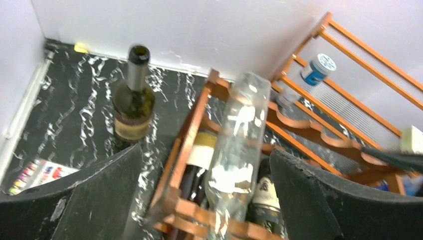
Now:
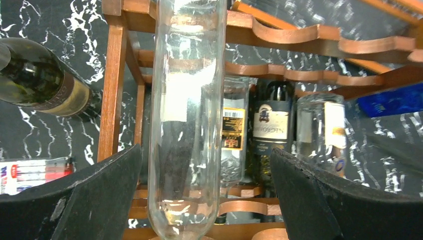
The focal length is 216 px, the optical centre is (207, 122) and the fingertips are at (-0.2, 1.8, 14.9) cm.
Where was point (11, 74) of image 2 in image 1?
[135, 94]
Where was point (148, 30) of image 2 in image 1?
[220, 98]
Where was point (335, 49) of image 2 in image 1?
[319, 138]
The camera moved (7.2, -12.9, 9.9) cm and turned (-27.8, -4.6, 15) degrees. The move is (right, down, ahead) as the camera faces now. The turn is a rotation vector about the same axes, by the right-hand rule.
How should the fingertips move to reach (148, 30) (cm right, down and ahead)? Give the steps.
Match in image 1: (220, 98)
Lens distortion: small
Without the rotation = (220, 98) rotated by (27.8, 4.6, -15) degrees = (218, -30)
Disparity in x = 218 - 148 = 70 px
Pixels from centre = 218 - 207 = 11 px
Depth = (focal length * move right - pixels from centre * move ahead) / disparity = (216 * 7.2 - 11 * 9.9) / 70 = (1555.2 - 108.9) / 70 = 1446.3 / 70 = 20.7 cm
Right of the camera = (x - centre x) * depth / focal length = (148 - 207) * 20.7 / 216 = -5.7 cm
Down from the camera = (y - centre y) * depth / focal length = (30 - 122) * 20.7 / 216 = -8.8 cm
Offset = (right, down, depth) - fingertips = (-5.7, -8.8, 20.7) - (-0.2, 1.8, 14.9) = (-5.5, -10.6, 5.8) cm
Would the fingertips close on that exact spot? no
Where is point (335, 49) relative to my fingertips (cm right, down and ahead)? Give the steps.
Match in image 1: (319, 138)
Lens distortion: small
Without the rotation = (319, 138) rotated by (27.8, 4.6, -15) degrees = (344, -13)
Disparity in y = -13 - 49 = -62 px
Pixels from centre = -13 - 122 = -135 px
Depth = (focal length * move down - pixels from centre * move ahead) / disparity = (216 * (-12.9) - (-135) * 9.9) / (-62) = (-2786.4 - (-1336.5)) / (-62) = -1449.9 / (-62) = 23.4 cm
Right of the camera ~ 14.0 cm
Down from the camera ~ -8.0 cm
Offset = (right, down, depth) - fingertips = (14.0, -8.0, 23.4) - (-0.2, 1.8, 14.9) = (14.2, -9.8, 8.5) cm
Would the fingertips close on that exact spot? no
